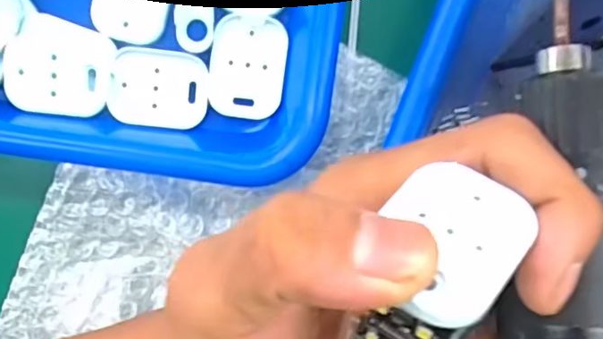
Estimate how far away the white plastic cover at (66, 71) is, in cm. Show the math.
Endpoints: (2, 60), (114, 60)
Actual span ≈ 4.4 cm
Span in pixels = 114 − 2 = 112 px
Focal length ≈ 560 px
Depth = focal length × actual span ÷ span in pixels = 560 × 4.4 ÷ 112 = 22.0 cm
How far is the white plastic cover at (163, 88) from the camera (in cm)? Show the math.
Endpoints: (106, 102), (208, 102)
Actual span ≈ 4.1 cm
Span in pixels = 208 − 106 = 102 px
Depth = focal length × actual span ÷ span in pixels = 560 × 4.1 ÷ 102 = 22.5 cm
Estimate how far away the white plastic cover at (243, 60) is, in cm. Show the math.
Endpoints: (249, 15), (249, 120)
Actual span ≈ 4.2 cm
Span in pixels = 120 − 15 = 105 px
Depth = focal length × actual span ÷ span in pixels = 560 × 4.2 ÷ 105 = 22.4 cm
